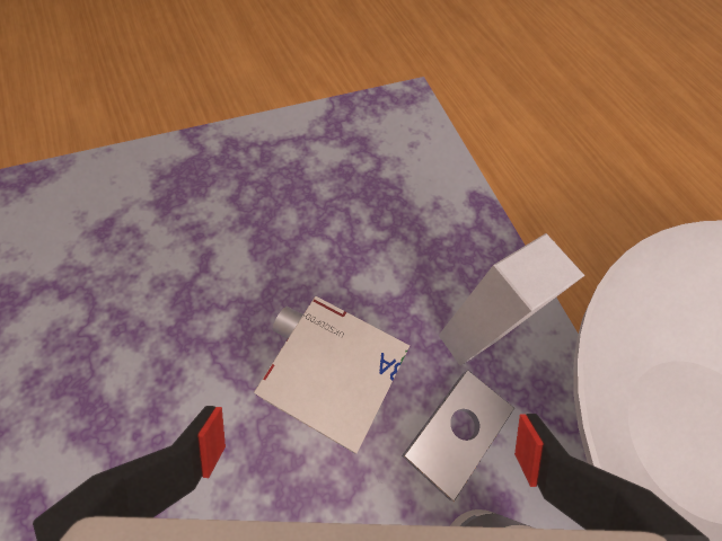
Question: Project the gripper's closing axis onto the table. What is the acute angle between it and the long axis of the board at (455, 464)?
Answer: 51°

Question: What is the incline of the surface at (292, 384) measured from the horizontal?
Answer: 0°

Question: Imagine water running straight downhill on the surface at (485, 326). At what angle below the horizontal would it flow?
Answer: 90°

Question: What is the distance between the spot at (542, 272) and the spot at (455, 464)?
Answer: 13 cm

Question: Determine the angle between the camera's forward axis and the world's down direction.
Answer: 25°

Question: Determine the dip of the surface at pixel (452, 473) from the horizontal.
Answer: 0°

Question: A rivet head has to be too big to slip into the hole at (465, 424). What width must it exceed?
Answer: 2 cm

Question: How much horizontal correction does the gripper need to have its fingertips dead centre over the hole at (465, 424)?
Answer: 6 cm

